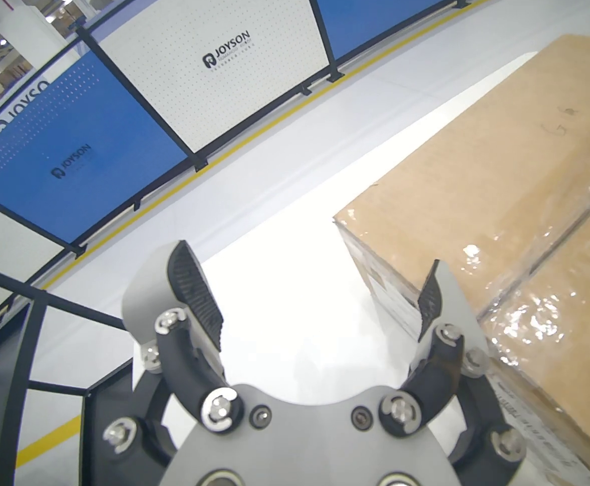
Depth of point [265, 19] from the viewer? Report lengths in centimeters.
about 176.7 cm

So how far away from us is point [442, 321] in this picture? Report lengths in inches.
about 3.3 in

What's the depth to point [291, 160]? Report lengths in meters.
about 1.721 m

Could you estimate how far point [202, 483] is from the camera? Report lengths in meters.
about 0.047 m

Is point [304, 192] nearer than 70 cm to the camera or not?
no

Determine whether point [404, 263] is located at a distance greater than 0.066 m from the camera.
yes

